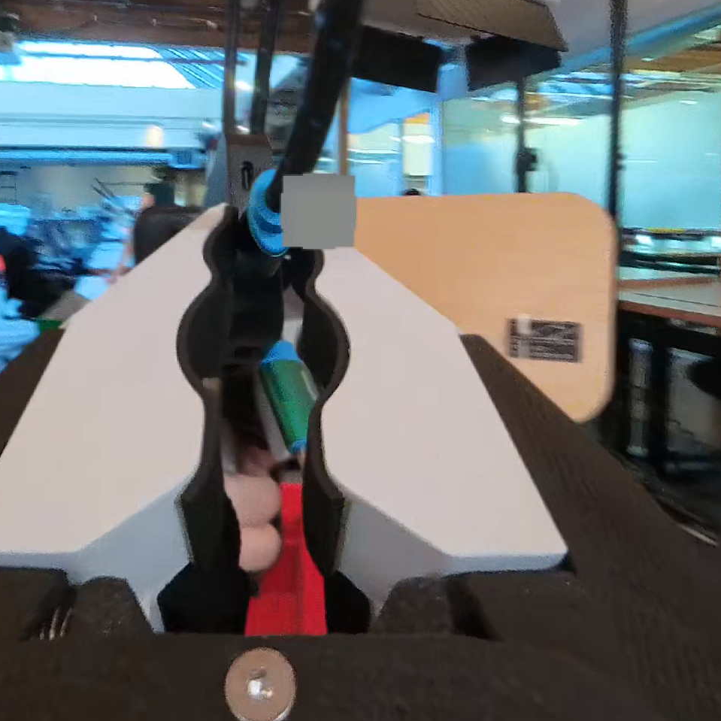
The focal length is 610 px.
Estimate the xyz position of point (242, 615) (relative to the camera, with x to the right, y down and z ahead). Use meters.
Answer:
(-0.050, 0.098, 0.254)

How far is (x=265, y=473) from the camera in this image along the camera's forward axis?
241mm

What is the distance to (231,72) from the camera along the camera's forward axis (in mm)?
285

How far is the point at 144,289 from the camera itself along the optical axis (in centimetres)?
10.0

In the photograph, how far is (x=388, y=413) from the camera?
8.4 cm

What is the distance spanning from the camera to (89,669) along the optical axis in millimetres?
53

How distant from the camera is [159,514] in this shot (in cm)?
6.9

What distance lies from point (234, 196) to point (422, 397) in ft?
0.289

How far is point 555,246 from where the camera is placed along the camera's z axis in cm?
65.4

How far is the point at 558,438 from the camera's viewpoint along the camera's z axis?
84mm

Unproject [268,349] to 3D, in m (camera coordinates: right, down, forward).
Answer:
(-0.028, -0.004, 0.177)

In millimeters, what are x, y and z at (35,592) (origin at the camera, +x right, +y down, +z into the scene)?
(-33, 23, 61)

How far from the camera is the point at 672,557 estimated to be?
74mm
